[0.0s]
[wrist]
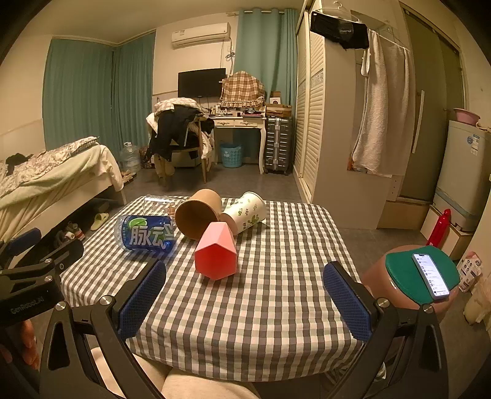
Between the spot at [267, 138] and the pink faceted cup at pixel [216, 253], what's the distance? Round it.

213 centimeters

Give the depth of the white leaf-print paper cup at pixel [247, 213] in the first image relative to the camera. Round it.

37 centimeters

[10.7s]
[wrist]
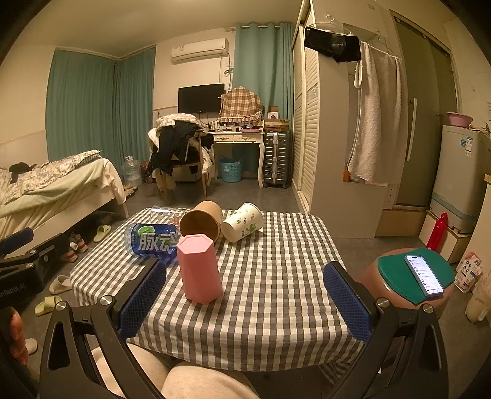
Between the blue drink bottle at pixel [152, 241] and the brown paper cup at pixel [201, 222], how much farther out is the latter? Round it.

11 centimeters

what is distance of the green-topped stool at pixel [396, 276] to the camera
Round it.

33 centimeters

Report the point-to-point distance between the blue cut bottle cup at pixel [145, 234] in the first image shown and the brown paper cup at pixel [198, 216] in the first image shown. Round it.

13 centimeters

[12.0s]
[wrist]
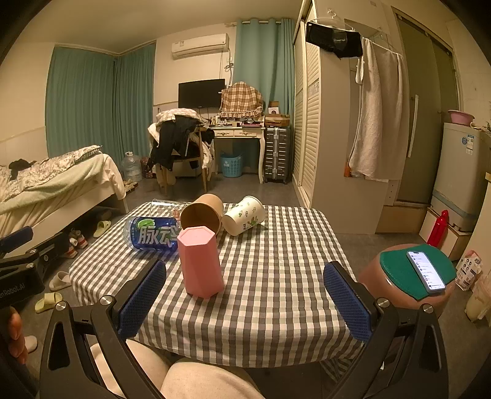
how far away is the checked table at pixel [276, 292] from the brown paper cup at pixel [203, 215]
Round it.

25 centimeters

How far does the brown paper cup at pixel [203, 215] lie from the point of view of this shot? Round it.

44 centimeters

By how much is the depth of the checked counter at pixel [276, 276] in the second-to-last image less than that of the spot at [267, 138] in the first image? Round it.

186 centimeters

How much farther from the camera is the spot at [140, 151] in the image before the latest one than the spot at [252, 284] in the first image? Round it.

273 centimeters

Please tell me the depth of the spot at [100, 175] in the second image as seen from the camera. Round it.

117 centimeters

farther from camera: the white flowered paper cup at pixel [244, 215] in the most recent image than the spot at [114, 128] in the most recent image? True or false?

False

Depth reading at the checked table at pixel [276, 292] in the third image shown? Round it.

27 centimeters

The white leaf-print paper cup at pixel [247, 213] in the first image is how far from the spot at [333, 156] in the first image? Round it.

95 centimeters

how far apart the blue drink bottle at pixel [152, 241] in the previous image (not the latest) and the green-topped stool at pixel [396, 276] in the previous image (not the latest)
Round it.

56 centimeters

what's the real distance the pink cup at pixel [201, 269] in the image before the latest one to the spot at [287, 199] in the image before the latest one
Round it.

191 centimeters

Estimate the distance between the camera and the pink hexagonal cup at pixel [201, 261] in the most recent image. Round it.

24 centimeters

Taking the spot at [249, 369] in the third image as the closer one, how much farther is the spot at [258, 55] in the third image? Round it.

189 centimeters

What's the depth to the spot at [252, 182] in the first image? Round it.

209 centimeters

